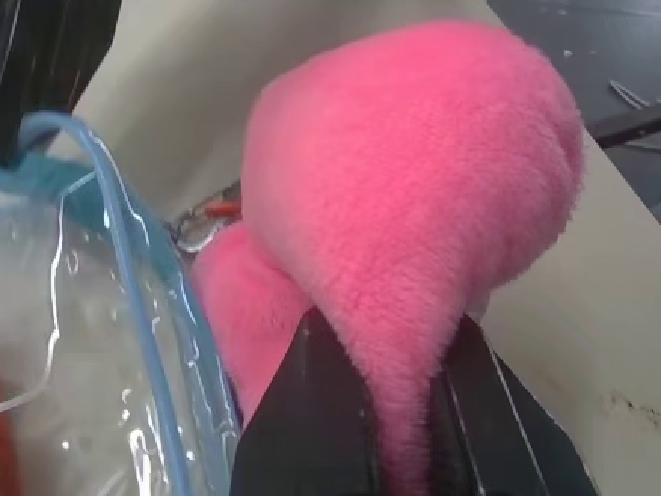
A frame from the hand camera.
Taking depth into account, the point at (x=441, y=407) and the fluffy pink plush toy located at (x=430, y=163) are 2.9 centimetres apart.
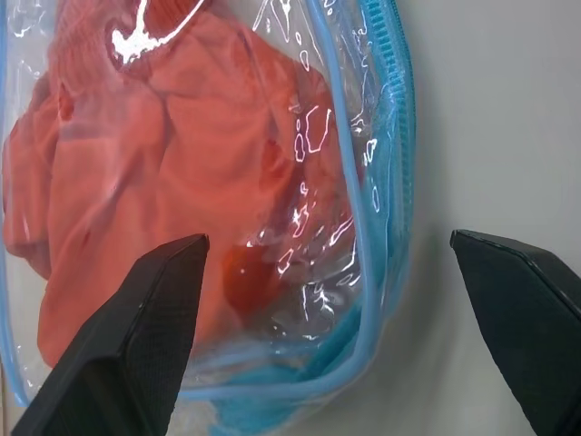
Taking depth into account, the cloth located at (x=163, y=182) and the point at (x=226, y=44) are 6.2 centimetres apart.
